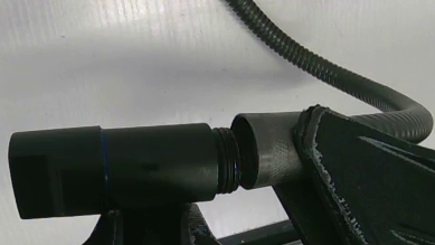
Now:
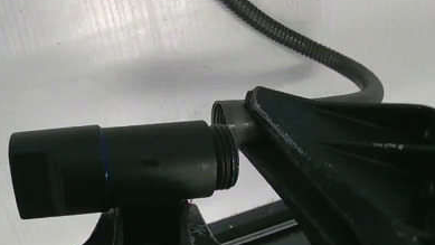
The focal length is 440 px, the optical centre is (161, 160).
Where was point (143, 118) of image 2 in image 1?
[153, 122]
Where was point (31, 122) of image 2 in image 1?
[30, 122]
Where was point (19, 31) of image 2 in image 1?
[19, 21]
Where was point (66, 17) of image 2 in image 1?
[72, 7]
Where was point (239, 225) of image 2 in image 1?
[252, 241]
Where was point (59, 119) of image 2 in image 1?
[61, 119]
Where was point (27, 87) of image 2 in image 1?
[26, 84]
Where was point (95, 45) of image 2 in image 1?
[103, 40]
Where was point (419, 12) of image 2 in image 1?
out of view
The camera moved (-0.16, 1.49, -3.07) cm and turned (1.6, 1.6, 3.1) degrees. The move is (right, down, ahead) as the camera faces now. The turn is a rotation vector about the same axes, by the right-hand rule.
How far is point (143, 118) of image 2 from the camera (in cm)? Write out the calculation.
Same point in image 1: (153, 122)
Lens distortion: small
Corrected for the turn = (153, 122) rotated by (-1.6, -1.6, -3.1) degrees = (139, 135)
Parallax in y = 135 − 118 = 17 px
Pixels from centre = 135 − 160 = -25 px
Depth = (focal length × move down − pixels from centre × move ahead) / parallax = (440 × 1.49 − (-25) × (-3.07)) / 17 = (655.6 − 76.75) / 17 = 578.85 / 17 = 34.1 cm
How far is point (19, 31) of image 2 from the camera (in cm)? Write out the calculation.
Same point in image 1: (19, 21)
Lens distortion: small
Corrected for the turn = (19, 21) rotated by (-1.6, -1.6, -3.1) degrees = (0, 41)
Parallax in x = 0 − 19 = -19 px
Pixels from centre = 0 − 161 = -161 px
Depth = (focal length × move right − pixels from centre × move ahead) / parallax = (440 × (-0.16) − (-161) × (-3.07)) / (-19) = (-70.4 − 494.27) / (-19) = -564.67 / (-19) = 29.7 cm
